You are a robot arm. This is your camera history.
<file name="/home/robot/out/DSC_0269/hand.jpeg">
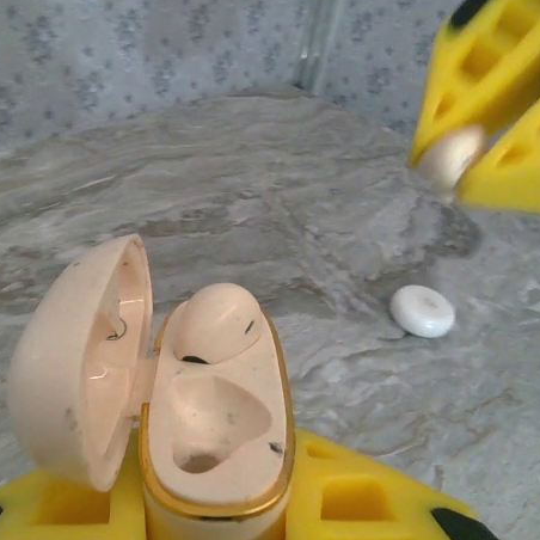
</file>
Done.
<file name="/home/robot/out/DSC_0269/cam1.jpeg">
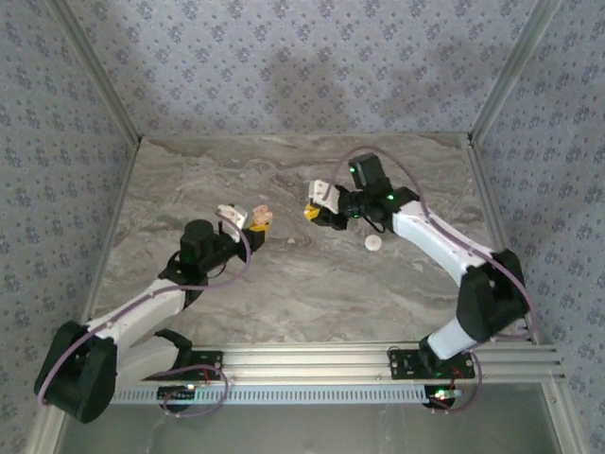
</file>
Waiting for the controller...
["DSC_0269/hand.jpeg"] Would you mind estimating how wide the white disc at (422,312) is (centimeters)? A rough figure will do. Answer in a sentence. It measures about 5 cm.
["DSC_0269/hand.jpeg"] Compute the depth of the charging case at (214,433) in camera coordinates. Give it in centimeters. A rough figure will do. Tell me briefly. Roughly 7 cm from the viewpoint.
